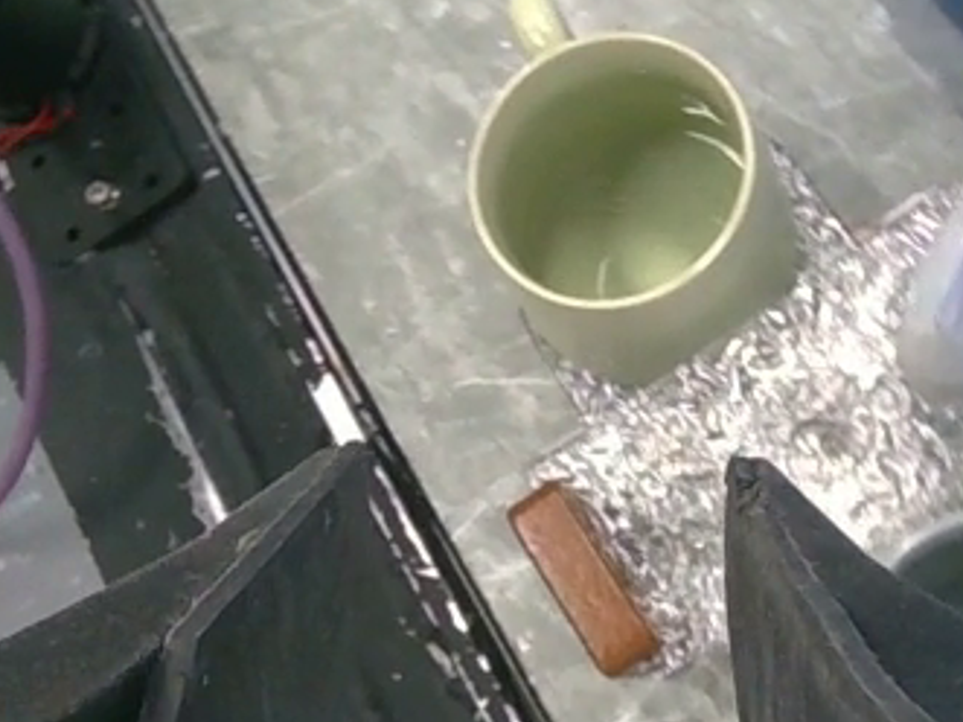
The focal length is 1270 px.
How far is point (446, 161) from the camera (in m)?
0.504
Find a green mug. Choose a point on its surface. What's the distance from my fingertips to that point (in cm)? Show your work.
Where the fingertips would meet: pixel (538, 479), depth ≈ 14.9 cm
Green mug: pixel (629, 196), depth ≈ 47.2 cm
Ahead = object depth - fingertip depth = 47.2 - 14.9 = 32.3 cm
Right of the fingertips ≈ 2.2 cm
Down from the fingertips ≈ -6.5 cm
Total distance = √(ahead² + right² + down²) = √(32.3² + 2.2² + (-6.5)²) = 33.0 cm
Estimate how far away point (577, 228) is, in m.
0.473
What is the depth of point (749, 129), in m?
0.378
